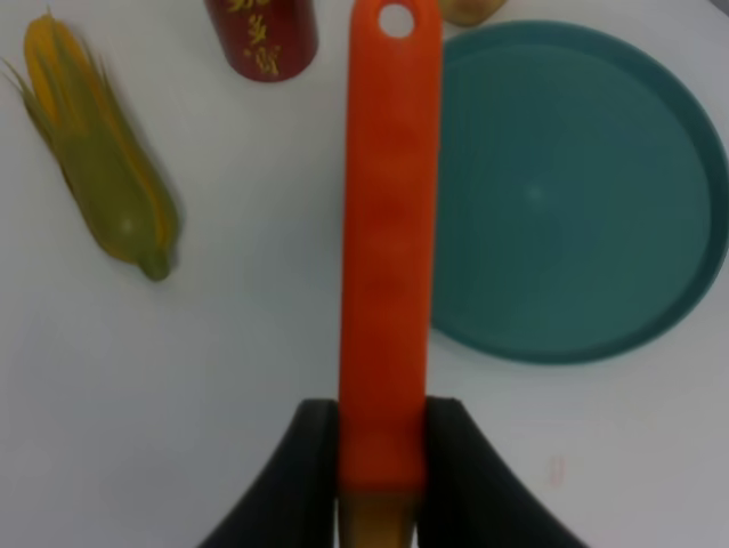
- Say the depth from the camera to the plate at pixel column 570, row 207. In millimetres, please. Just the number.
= 417
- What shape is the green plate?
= The green plate is round.
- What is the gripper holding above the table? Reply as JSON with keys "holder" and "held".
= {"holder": "black gripper", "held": "long orange-red handle with a hole in its end"}
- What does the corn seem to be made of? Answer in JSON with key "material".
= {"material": "plastic"}
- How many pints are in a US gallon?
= 8 pints
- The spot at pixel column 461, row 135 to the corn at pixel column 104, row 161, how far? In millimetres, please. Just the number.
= 213
